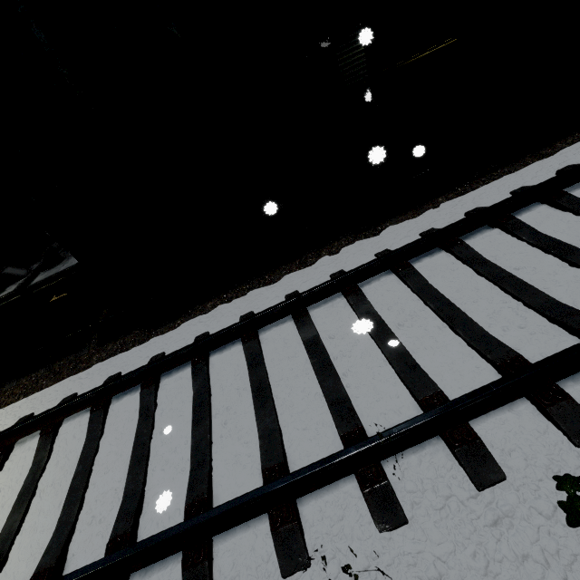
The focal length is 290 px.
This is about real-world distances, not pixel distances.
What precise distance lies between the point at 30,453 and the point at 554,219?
757cm

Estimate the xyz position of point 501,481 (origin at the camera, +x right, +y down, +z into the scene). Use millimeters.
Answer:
(1501, 1359, 2057)

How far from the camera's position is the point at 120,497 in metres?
3.01

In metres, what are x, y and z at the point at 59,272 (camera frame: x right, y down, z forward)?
(-3.65, -0.28, 4.59)

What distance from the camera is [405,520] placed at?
2070 millimetres

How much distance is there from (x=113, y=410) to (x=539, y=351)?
16.3 ft

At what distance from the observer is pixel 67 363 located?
5.45m

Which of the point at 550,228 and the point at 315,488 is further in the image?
the point at 550,228

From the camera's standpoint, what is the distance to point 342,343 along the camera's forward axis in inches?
136

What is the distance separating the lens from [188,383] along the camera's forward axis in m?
3.83

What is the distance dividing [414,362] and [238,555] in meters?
2.23

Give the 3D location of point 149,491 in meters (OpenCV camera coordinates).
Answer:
(-1.43, 2.05, 2.95)

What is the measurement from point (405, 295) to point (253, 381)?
217 centimetres

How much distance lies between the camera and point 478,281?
3453 millimetres

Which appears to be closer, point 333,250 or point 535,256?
point 535,256

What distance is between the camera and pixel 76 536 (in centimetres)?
285

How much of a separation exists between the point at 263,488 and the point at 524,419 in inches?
83.8

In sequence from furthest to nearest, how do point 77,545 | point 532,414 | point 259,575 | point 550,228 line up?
1. point 550,228
2. point 77,545
3. point 532,414
4. point 259,575

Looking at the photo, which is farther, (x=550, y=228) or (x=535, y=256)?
(x=550, y=228)

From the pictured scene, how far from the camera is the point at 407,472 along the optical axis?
229 cm

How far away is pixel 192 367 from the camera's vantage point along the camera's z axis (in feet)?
12.8

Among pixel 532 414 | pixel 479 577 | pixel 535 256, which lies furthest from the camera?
pixel 535 256

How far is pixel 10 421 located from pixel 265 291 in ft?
15.2
